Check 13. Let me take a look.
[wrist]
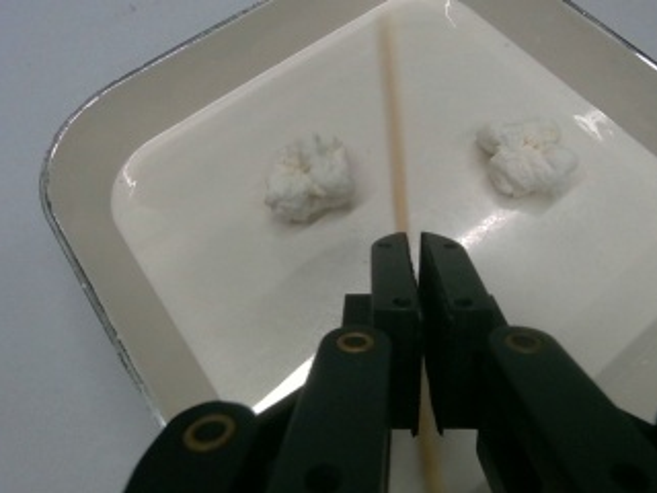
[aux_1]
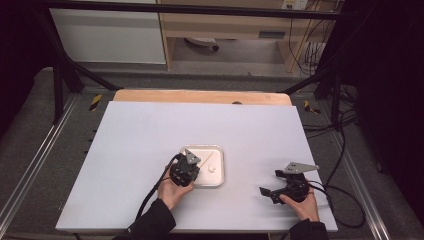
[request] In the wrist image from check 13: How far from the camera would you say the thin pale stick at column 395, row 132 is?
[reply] About 5 in
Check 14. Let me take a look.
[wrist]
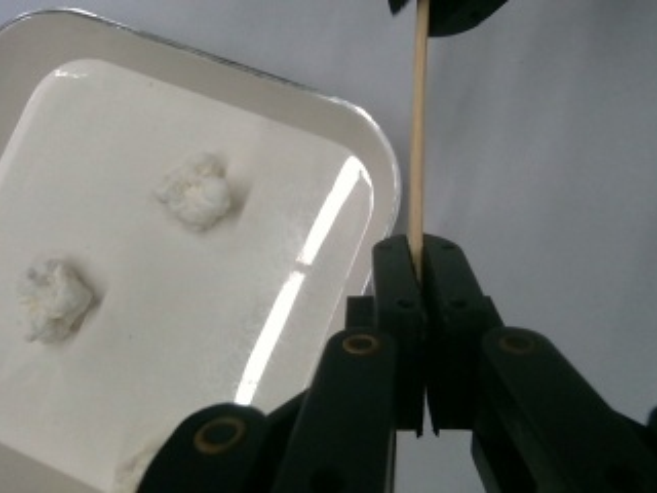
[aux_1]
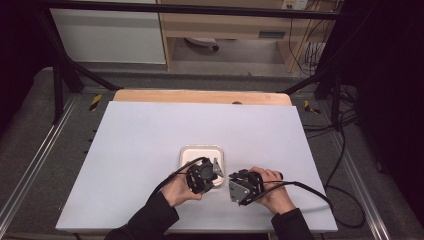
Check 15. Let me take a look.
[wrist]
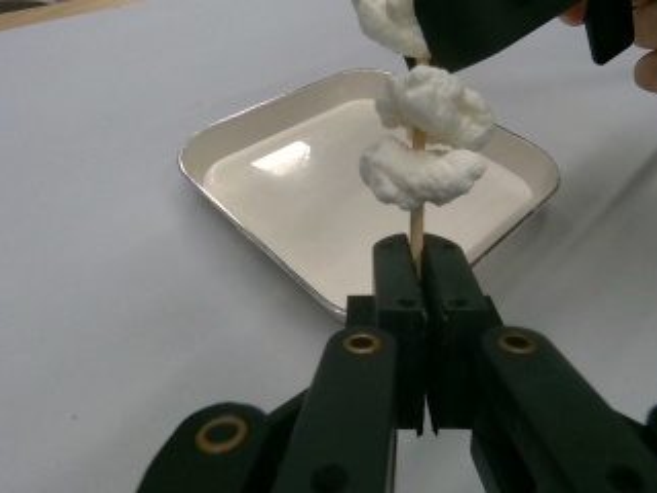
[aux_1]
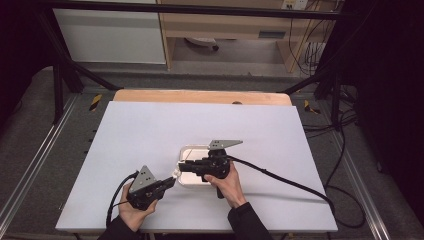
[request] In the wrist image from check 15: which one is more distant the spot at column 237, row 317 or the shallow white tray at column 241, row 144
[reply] The shallow white tray at column 241, row 144
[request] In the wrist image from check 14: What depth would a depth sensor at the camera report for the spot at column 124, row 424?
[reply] About 6 in
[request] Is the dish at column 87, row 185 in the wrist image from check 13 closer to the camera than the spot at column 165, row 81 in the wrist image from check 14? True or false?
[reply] True
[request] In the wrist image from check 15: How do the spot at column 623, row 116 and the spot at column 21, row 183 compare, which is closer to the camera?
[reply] The spot at column 21, row 183
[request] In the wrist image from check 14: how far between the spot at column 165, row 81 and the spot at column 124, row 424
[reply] About 5 in
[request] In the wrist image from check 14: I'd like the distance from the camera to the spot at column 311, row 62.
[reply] About 6 in
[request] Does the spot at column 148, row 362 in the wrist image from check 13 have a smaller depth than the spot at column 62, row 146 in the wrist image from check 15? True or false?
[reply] True
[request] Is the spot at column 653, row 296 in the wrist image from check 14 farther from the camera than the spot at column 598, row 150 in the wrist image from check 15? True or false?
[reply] False
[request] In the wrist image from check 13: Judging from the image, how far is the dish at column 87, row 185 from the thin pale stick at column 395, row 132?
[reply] About 3 in
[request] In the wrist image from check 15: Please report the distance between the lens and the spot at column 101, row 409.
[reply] About 6 in
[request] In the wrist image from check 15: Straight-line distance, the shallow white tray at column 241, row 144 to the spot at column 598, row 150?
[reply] About 8 in
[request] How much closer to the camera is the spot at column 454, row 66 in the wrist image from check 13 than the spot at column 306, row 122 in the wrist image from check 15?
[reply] 5 in
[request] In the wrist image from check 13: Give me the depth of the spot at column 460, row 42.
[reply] About 6 in
